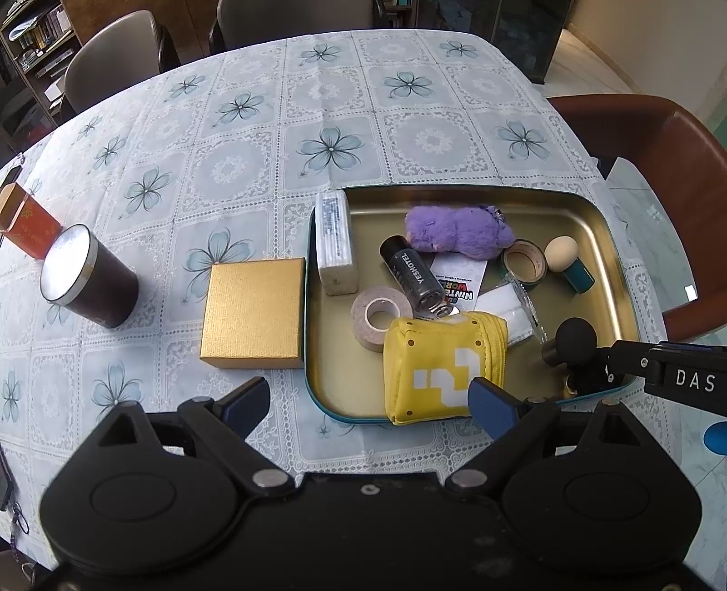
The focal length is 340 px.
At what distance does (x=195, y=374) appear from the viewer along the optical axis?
0.27 m

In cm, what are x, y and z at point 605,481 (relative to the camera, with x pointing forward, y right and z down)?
(5.0, 4.8, 3.7)

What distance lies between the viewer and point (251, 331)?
0.25 metres

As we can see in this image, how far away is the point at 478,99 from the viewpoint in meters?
0.41

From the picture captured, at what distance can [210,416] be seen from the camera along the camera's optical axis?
82mm

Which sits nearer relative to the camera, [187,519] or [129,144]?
[187,519]

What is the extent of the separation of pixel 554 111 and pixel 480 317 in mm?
418

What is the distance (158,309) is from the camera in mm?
295

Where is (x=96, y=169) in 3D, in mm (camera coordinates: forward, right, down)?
(386, -449, -210)

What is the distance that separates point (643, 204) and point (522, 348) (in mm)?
1710

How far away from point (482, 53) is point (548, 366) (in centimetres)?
54.8

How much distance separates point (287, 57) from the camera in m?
0.47

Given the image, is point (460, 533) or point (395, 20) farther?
point (395, 20)

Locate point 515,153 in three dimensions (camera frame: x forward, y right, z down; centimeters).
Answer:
(36.7, 17.9, -18.0)

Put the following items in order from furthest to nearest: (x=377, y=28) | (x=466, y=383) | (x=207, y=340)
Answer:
(x=377, y=28) > (x=207, y=340) > (x=466, y=383)

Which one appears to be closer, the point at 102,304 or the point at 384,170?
the point at 102,304

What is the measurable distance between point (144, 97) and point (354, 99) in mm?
433

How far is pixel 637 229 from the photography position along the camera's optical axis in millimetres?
1229

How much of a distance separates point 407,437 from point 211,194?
326 millimetres

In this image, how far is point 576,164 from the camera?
1.199 ft

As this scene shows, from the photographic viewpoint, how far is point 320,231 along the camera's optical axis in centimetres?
26.2

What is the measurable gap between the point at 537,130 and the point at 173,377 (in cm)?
52.8

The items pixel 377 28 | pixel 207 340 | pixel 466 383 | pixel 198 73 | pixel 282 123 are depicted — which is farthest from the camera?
pixel 377 28
